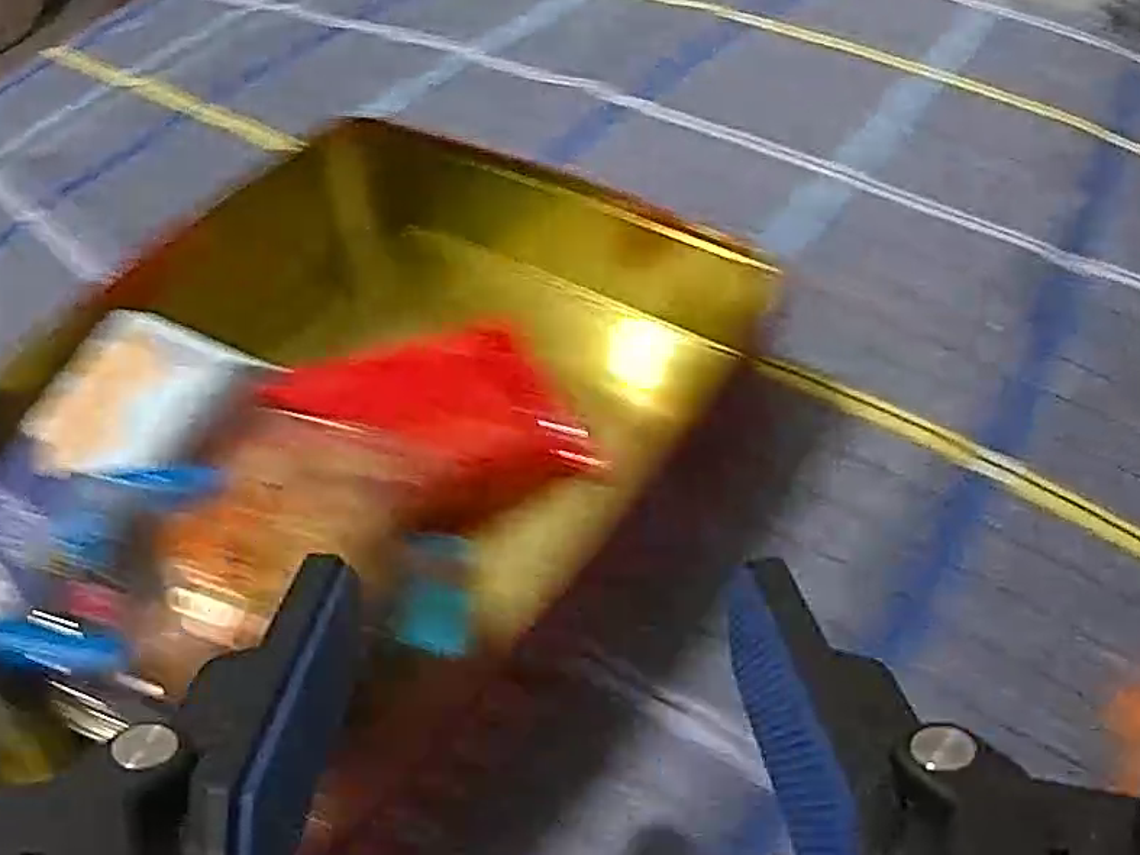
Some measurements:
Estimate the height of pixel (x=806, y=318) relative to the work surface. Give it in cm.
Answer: ~0.0 cm
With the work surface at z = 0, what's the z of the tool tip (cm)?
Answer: ~8.4 cm
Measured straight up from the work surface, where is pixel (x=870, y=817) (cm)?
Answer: ~12.0 cm
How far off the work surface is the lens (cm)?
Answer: ~20.0 cm
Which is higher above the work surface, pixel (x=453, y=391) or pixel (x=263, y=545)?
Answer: pixel (x=263, y=545)
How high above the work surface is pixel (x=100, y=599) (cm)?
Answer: ~6.0 cm
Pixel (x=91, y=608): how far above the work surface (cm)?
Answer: ~6.0 cm
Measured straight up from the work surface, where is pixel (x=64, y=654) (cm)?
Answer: ~5.9 cm
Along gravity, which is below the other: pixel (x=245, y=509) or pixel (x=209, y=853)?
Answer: pixel (x=245, y=509)
